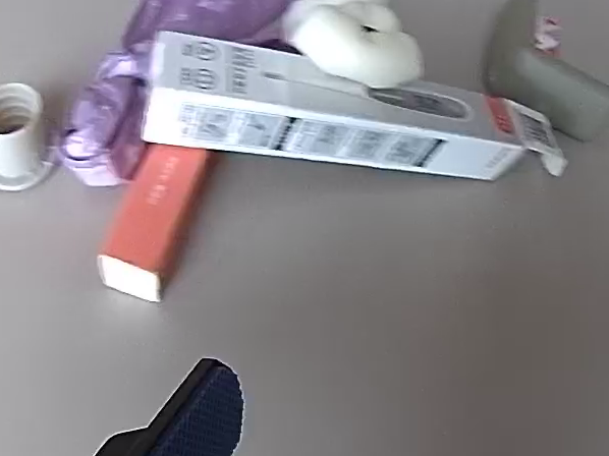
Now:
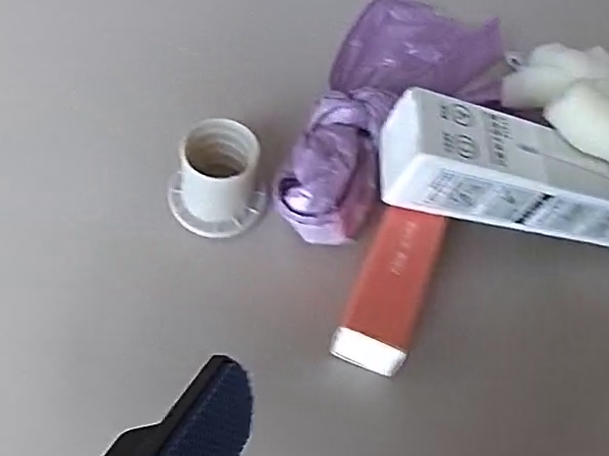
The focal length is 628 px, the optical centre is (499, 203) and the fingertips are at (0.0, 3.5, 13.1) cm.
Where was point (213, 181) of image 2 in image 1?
[2, 138]
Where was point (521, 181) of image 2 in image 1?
[263, 106]
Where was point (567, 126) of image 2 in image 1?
[310, 50]
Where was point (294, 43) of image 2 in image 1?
[90, 9]
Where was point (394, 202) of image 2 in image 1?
[153, 139]
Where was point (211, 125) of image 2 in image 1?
[3, 90]
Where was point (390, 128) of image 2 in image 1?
[152, 73]
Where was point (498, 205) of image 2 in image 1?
[249, 132]
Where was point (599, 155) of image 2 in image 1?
[347, 75]
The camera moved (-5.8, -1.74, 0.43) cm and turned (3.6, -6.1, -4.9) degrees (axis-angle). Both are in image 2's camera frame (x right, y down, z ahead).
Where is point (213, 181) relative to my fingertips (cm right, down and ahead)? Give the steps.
Match in image 1: (2, 138)
Lens distortion: too large to triangulate
Estimated depth ≈ 16.4 cm
Right of the camera ≈ -8.1 cm
Down from the camera ≈ -0.6 cm
Offset = (right, down, depth) - fingertips = (-8.1, -0.6, 16.4) - (0.0, 3.5, 13.1) = (-8.1, -4.1, 3.3) cm
Would the fingertips close on that exact spot? no
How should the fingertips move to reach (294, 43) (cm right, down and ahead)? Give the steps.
Match in image 1: (90, 9)
Lens distortion: too large to triangulate
Estimated depth ≈ 24.5 cm
Right of the camera ≈ -8.5 cm
Down from the camera ≈ -6.7 cm
Offset = (right, down, depth) - fingertips = (-8.5, -6.7, 24.5) - (0.0, 3.5, 13.1) = (-8.5, -10.2, 11.4) cm
Would the fingertips close on that exact spot? no
